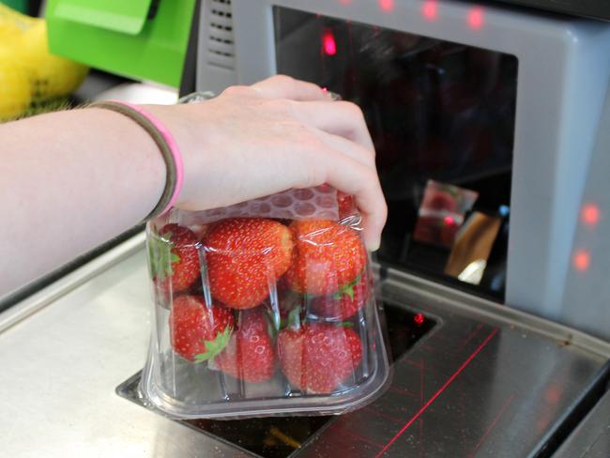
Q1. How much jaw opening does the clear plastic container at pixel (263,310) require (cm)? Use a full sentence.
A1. The clear plastic container at pixel (263,310) has a width of 11.7 cm.

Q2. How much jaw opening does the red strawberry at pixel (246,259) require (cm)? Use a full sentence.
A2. The red strawberry at pixel (246,259) has a width of 4.3 cm.

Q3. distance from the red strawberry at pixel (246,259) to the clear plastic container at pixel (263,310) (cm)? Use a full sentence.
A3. distance from the red strawberry at pixel (246,259) to the clear plastic container at pixel (263,310) is roughly 3.0 cm

